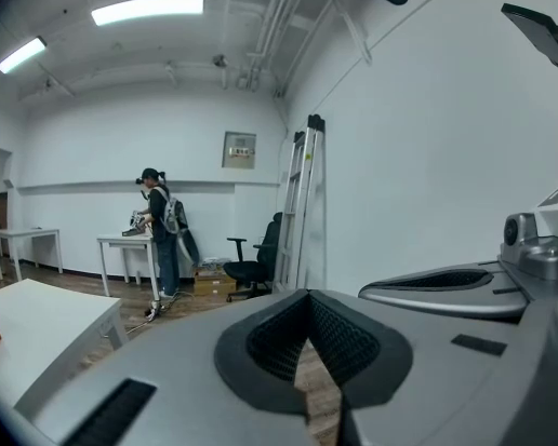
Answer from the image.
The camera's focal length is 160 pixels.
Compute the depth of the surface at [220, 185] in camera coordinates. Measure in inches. 94.3 inches
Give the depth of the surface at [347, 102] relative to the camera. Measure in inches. 38.6 inches
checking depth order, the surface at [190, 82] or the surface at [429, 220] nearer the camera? the surface at [429, 220]
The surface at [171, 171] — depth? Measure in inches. 83.5 inches
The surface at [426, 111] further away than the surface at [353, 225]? no
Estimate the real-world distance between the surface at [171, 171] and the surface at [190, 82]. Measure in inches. 58.1 inches
